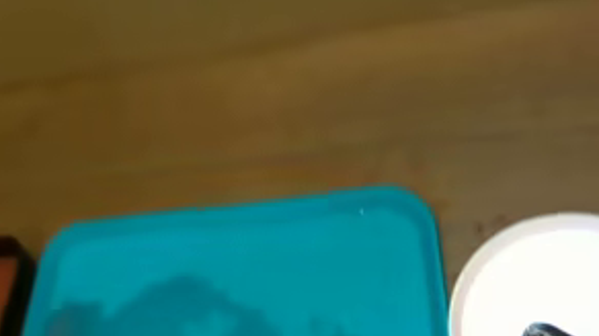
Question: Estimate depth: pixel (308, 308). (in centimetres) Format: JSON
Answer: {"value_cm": 61}

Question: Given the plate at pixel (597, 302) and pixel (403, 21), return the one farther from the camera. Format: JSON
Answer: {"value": "pixel (403, 21)"}

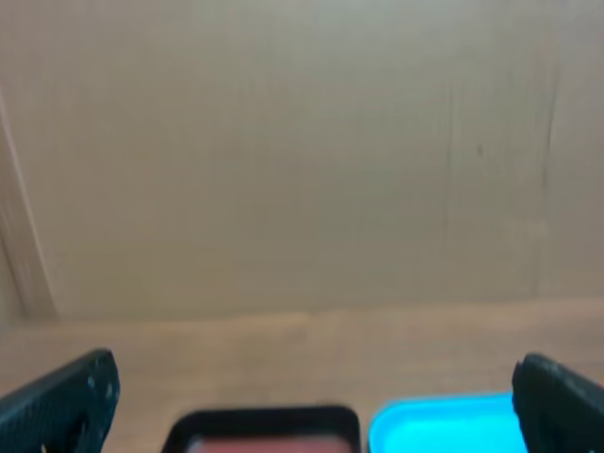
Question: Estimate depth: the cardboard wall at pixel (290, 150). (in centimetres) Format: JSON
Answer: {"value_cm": 61}

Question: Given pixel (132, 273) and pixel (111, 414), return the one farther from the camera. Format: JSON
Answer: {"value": "pixel (132, 273)"}

